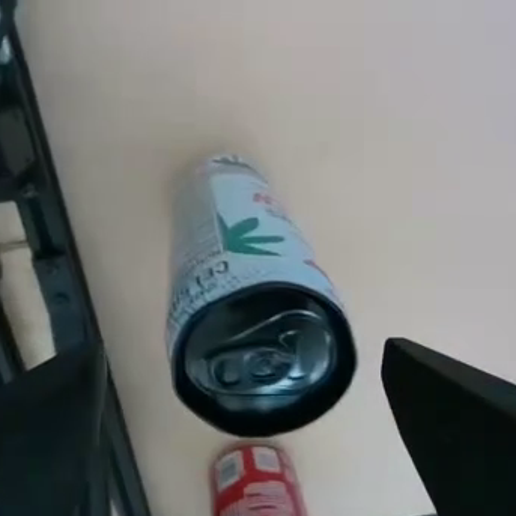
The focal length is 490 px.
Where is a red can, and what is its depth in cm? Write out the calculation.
Position in the image: (258, 495)
Edge pixels: (212, 491), (300, 491)
Apparent size = 300 - 212 = 88 px
True size ≈ 6.0 cm
Distance = focal length * true size / apparent size = 490 * 6.0 / 88 = 33.4 cm
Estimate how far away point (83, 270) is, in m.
0.290
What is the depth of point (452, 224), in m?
0.321
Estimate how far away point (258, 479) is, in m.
0.337
